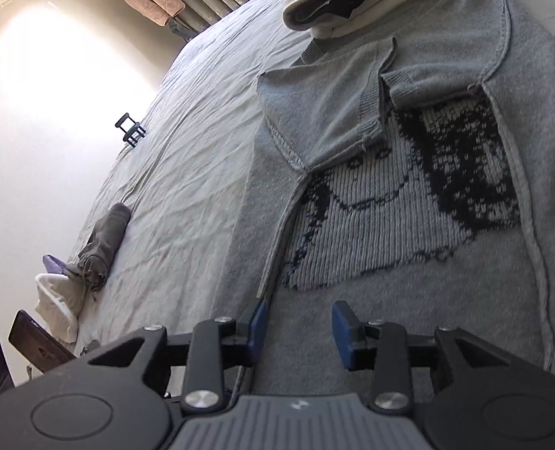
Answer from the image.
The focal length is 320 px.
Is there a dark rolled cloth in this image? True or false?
true

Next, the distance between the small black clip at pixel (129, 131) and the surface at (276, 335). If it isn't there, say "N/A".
1071 millimetres

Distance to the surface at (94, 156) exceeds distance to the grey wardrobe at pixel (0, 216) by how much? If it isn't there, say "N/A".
N/A

